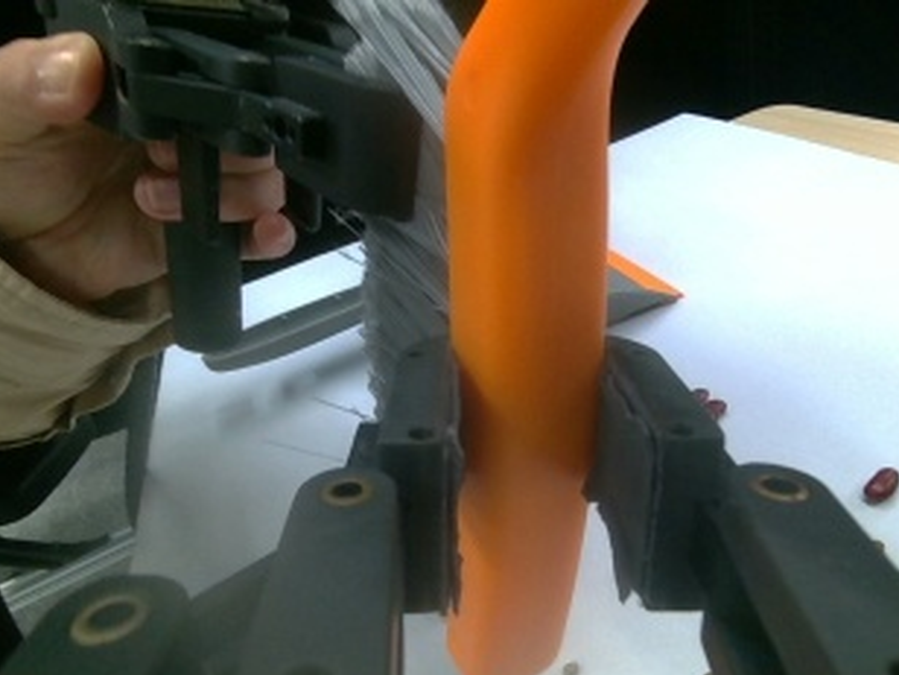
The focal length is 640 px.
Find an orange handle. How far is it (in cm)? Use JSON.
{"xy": [529, 92], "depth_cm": 7.3}
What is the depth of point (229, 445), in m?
0.344
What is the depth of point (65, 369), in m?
0.247
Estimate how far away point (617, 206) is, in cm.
46.4
